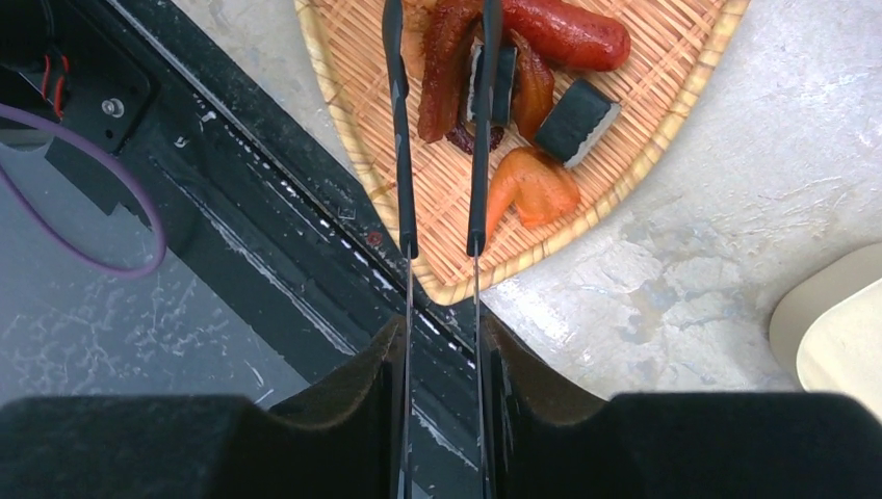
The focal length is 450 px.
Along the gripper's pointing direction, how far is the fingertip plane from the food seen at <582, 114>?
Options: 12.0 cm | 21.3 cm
12.0 cm
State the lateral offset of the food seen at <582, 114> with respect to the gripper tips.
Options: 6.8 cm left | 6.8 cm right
6.8 cm right
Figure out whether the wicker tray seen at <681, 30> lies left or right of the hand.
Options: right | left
right
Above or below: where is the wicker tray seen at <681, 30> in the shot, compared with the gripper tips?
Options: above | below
above
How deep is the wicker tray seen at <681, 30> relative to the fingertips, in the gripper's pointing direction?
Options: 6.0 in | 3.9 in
6.0 in
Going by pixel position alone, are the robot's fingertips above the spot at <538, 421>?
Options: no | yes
yes
